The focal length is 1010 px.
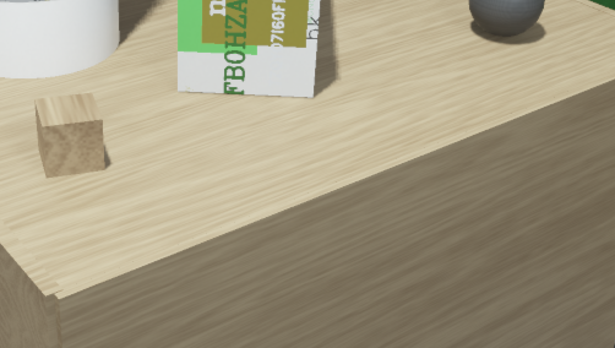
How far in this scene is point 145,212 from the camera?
1.285 feet

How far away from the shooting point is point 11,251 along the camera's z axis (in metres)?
0.364

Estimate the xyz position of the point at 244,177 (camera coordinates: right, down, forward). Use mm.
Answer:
(-26, 1, 418)

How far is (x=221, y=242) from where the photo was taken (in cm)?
38.4

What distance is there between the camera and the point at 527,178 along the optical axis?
0.508 m

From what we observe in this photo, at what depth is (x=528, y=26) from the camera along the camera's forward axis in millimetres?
542

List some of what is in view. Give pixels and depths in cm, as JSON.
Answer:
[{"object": "cube", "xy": [70, 135], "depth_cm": 40.1}]

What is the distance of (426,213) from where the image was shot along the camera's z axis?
465 millimetres

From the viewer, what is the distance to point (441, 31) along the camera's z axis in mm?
558

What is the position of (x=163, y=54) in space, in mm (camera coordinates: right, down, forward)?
(-74, -61, 513)

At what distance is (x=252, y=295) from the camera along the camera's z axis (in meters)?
0.411
